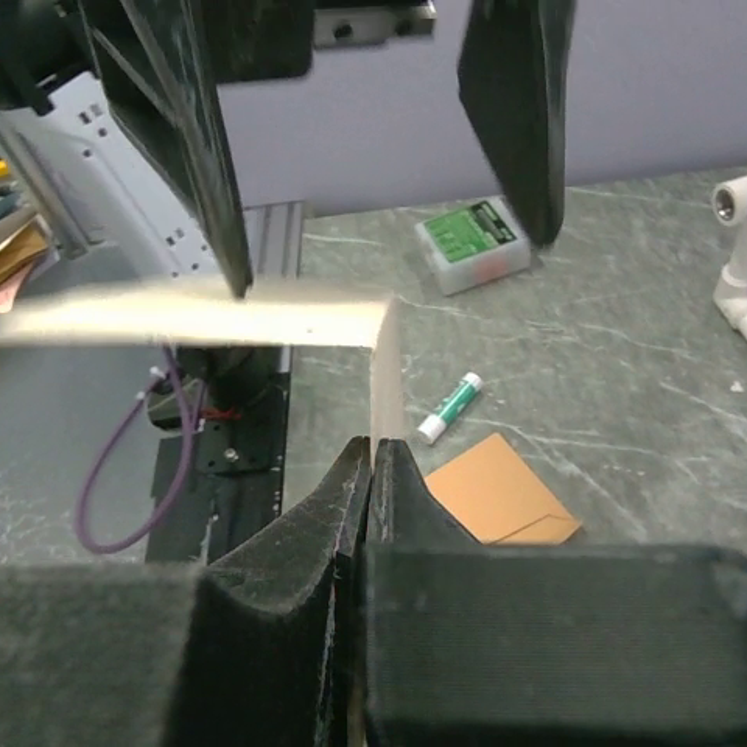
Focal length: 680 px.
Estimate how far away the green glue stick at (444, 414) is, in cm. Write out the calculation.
Physical size: about 8.3 cm
Edge pixels: (422, 439), (478, 377)
Size in pixels = sqrt((478 - 422)^2 + (439 - 377)^2) = 84 px
Depth = focal length * physical size / size in pixels = 680 * 8.3 / 84 = 67.2 cm
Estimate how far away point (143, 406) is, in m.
0.703
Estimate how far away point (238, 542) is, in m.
0.597
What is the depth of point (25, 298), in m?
0.825
